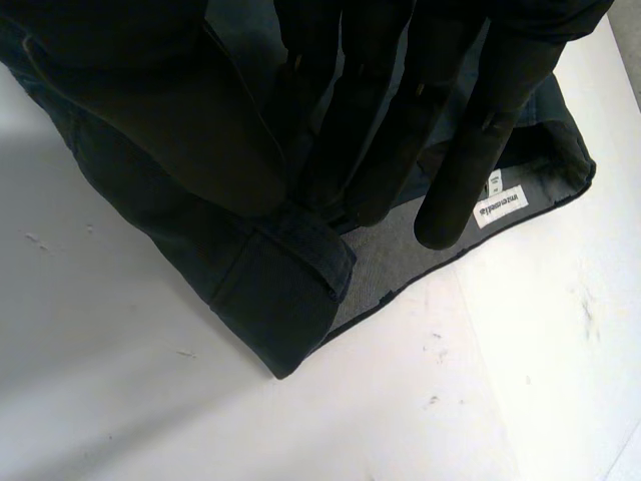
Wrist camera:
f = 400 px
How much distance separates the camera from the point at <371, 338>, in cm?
19.6 cm.

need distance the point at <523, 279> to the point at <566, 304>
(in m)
0.064 m.

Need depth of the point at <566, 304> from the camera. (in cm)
31.7 cm.

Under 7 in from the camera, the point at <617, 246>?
No.

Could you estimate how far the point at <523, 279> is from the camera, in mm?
288 mm.

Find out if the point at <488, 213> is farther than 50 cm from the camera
No.

